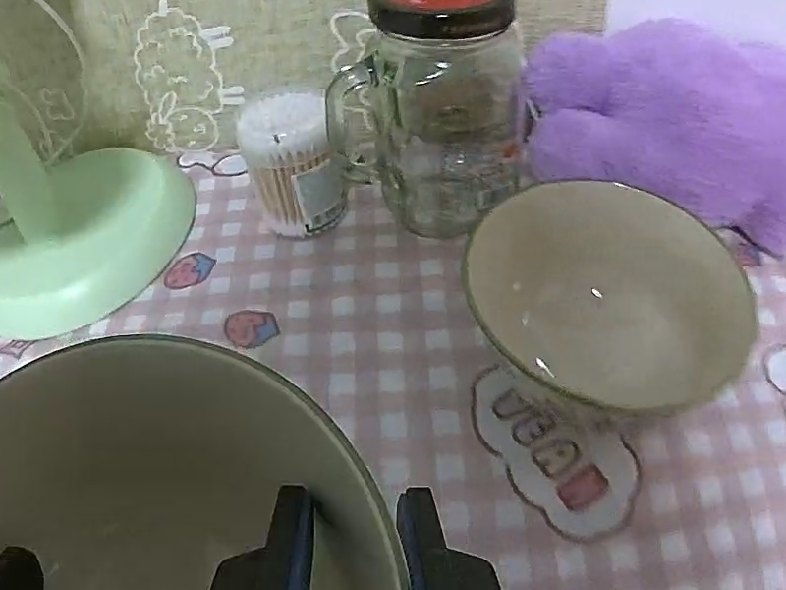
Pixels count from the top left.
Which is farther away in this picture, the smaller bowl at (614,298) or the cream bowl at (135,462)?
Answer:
The smaller bowl
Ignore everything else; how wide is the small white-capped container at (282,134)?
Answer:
Approximately 4.8 cm
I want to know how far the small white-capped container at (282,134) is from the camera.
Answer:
Approximately 30.4 cm
